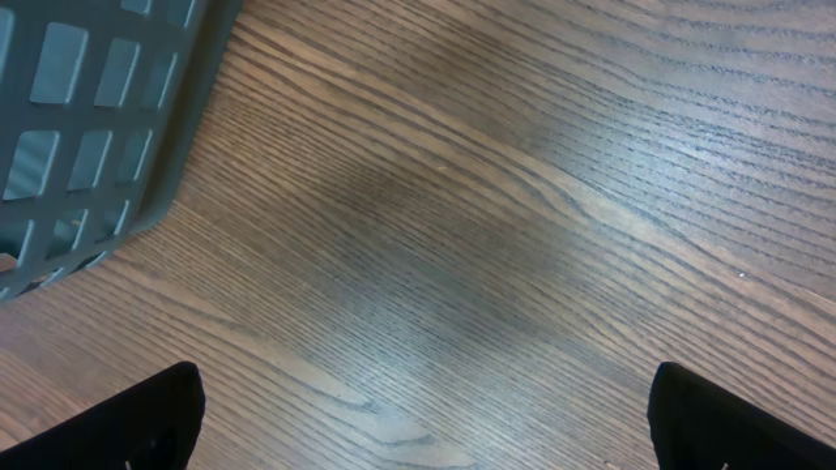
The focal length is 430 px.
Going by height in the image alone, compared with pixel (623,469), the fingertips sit higher.
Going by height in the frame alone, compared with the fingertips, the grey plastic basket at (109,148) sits higher.
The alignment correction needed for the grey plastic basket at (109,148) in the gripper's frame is 0.127 metres left and 0.029 metres up.
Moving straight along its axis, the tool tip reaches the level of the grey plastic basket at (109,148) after 0.099 metres.
